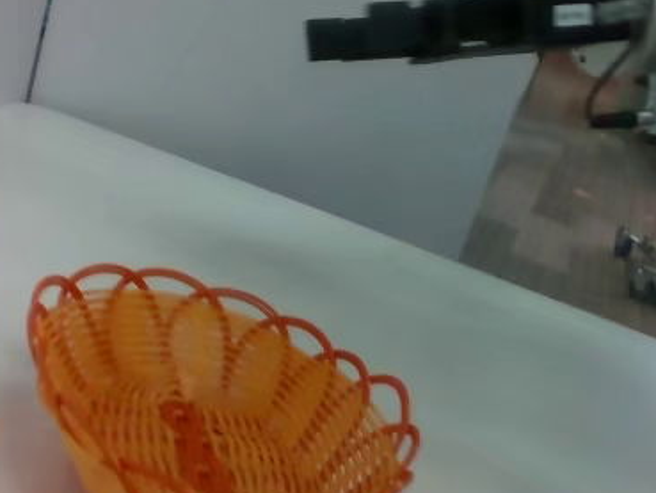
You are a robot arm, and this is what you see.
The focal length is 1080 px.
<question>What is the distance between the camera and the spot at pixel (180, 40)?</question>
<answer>Its depth is about 83.8 centimeters.</answer>
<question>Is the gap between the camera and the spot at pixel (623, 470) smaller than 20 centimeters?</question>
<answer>No.</answer>
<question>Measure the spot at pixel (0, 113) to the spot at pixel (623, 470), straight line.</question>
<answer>Just about 50.8 centimeters.</answer>
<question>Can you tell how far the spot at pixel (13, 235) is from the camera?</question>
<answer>Looks like 56.9 centimeters.</answer>
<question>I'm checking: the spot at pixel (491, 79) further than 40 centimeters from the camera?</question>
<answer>Yes.</answer>
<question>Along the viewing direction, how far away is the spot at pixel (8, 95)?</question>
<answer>Maybe 80.9 centimeters.</answer>
